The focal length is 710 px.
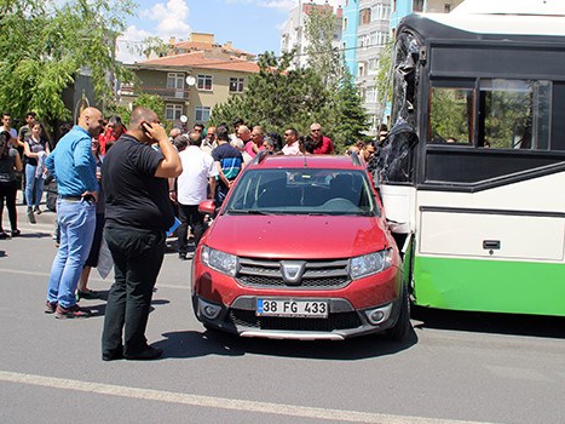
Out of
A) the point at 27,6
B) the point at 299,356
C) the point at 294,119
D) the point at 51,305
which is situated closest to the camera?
the point at 299,356

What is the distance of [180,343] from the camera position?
6.46 m

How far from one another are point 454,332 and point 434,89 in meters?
2.46

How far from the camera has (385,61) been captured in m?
54.0

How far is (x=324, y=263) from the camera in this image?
235 inches

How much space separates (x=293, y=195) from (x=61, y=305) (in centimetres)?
257

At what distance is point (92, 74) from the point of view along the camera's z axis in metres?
24.1

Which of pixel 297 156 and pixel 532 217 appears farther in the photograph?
pixel 297 156

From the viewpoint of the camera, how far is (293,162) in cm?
797

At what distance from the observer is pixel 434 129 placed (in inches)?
275

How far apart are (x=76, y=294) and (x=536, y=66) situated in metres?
5.19

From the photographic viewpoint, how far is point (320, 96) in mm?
45506

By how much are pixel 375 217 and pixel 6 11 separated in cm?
1921

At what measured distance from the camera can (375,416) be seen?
4.85 meters

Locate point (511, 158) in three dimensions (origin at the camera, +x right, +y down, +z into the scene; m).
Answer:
(2.20, -0.52, 6.88)

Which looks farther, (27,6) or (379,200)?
(27,6)

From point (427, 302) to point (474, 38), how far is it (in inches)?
102

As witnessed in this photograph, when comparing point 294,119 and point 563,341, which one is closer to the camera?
point 563,341

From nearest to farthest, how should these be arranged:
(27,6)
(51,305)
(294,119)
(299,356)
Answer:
(299,356)
(51,305)
(27,6)
(294,119)

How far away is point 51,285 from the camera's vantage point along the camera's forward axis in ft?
23.6

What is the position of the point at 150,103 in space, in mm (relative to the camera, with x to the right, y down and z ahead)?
(-11635, -9555, 62909)

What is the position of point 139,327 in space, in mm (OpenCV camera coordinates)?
(-1155, 935, 5767)

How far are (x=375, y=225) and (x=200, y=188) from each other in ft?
15.0
